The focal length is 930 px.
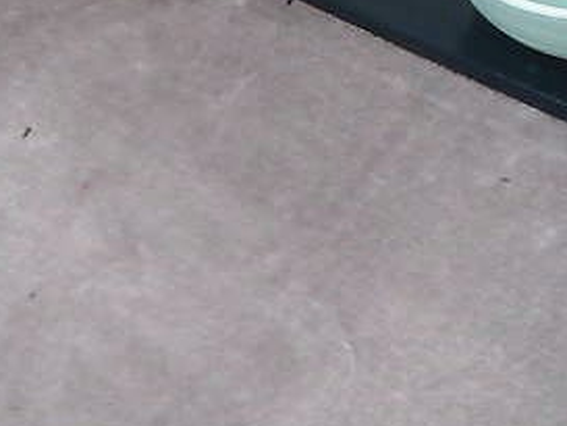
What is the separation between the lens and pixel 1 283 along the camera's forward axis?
0.36 metres

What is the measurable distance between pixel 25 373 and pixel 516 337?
0.18 m

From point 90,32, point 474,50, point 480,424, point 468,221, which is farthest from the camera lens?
point 90,32

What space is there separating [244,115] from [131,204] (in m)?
0.06

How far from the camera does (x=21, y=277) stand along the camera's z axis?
1.193 feet

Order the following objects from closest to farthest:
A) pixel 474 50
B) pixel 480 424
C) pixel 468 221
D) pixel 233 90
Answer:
1. pixel 480 424
2. pixel 468 221
3. pixel 474 50
4. pixel 233 90

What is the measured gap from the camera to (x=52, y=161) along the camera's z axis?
0.39 metres

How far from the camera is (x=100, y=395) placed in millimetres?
331

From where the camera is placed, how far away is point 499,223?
0.32 m

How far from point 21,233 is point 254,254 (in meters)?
0.10

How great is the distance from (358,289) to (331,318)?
1.4cm

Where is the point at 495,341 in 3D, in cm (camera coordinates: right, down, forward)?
(6.7, 4.1, 30.3)

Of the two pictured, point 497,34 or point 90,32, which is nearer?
point 497,34

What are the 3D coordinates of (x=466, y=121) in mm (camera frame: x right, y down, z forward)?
(63, -31, 342)

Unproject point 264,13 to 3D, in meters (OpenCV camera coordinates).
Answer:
(-0.008, -0.079, 0.388)

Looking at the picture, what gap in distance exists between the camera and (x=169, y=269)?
0.35 m

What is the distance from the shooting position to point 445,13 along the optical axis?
1.188 ft

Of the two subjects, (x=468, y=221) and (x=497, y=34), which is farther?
(x=497, y=34)

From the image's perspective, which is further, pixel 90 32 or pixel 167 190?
pixel 90 32

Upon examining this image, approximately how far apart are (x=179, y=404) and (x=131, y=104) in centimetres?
13.2

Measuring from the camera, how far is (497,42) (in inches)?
13.79

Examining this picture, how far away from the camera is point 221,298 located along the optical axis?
0.34 metres

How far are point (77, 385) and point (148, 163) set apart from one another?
0.306 feet
